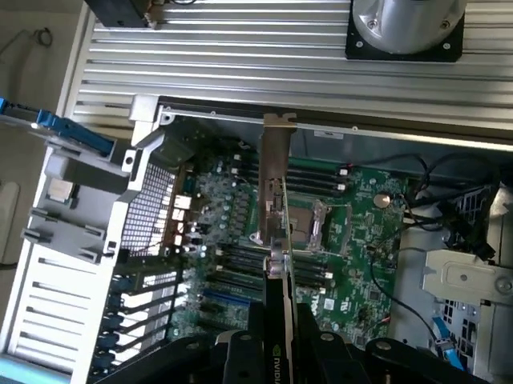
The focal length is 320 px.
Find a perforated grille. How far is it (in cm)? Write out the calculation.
Location: (148, 210)
Edges: (138, 256), (158, 166)
Apparent size = √((158 − 138)² + (256 − 166)²) = 92 px
Actual size ≈ 11.2 cm
Depth = focal length × actual size / apparent size = 320 × 11.2 / 92 = 39.0 cm
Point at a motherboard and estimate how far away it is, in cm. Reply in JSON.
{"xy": [228, 254], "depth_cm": 43.7}
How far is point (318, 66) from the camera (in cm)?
48.1
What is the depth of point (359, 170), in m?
0.425
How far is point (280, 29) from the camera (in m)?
0.503
